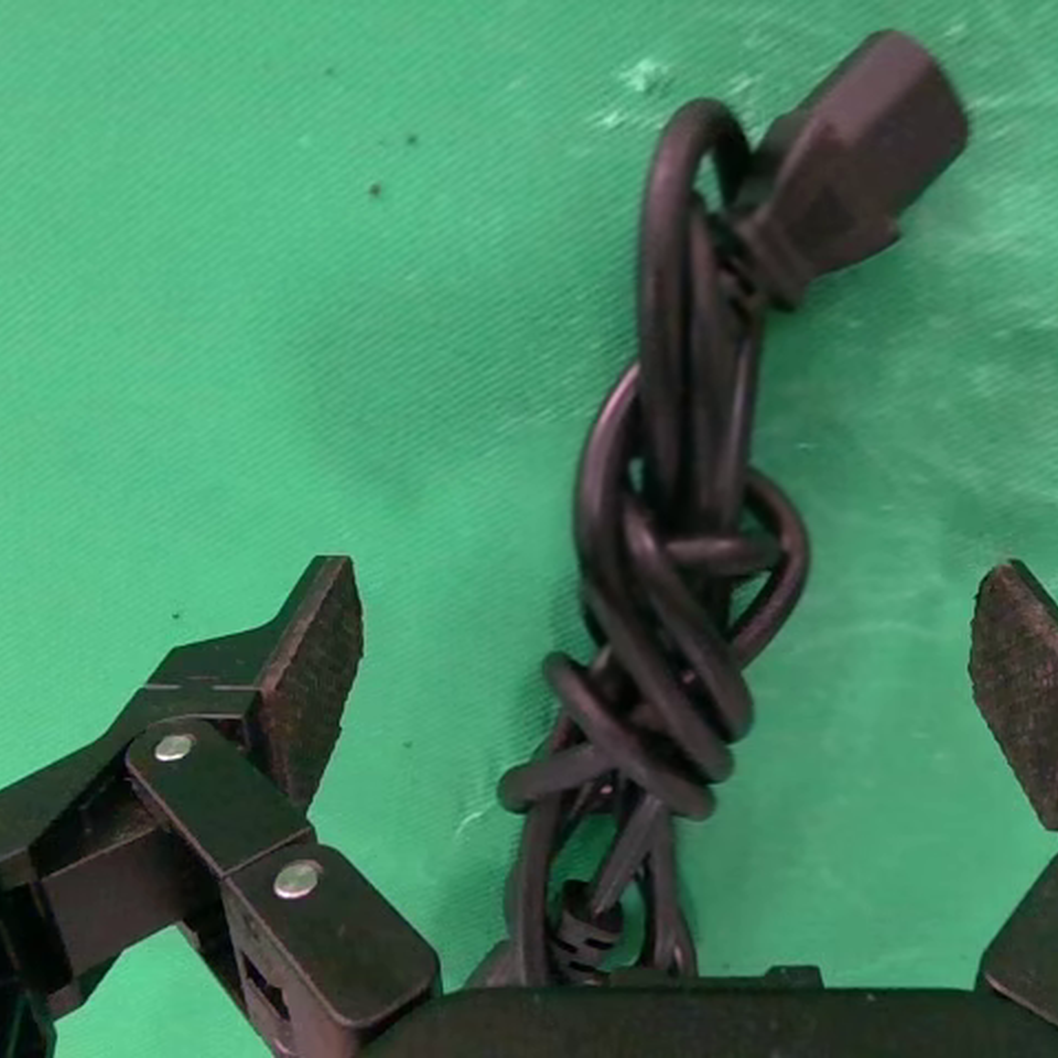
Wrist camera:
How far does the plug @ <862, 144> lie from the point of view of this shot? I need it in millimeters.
138

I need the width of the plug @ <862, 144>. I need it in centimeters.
2.5

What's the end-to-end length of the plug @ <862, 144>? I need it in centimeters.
3.9

